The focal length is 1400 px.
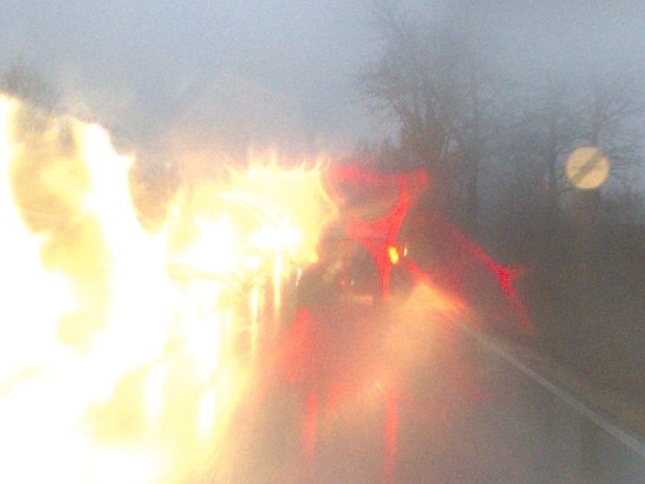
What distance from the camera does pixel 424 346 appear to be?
19.3 meters

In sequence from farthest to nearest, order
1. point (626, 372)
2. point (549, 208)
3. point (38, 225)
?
point (549, 208) → point (38, 225) → point (626, 372)

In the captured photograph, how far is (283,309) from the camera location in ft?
63.0

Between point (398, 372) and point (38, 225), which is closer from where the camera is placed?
point (38, 225)

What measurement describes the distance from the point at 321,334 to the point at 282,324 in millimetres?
591

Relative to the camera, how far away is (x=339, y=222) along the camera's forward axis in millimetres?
19344

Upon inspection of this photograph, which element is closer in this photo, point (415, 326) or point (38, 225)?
point (38, 225)

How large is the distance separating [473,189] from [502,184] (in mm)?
394

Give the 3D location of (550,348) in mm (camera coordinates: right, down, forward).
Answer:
(3054, 1346, 18701)

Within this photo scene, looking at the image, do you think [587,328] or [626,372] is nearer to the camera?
[626,372]

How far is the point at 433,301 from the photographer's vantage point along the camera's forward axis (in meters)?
19.2

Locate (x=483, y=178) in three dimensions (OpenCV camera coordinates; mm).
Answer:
(2218, -825, 19195)

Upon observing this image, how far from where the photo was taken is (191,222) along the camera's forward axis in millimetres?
41345

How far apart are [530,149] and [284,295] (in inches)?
153

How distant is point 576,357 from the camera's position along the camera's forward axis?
16.7m

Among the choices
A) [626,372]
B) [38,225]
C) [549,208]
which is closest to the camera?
[626,372]

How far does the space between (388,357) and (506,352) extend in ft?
7.43

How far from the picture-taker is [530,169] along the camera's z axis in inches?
752

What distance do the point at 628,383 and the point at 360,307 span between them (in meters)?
5.73

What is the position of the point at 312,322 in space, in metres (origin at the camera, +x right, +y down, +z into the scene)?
(-0.13, 1.05, 19.22)

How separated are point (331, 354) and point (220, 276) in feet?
73.3

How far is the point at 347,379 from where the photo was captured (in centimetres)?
1918

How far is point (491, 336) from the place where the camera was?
758 inches
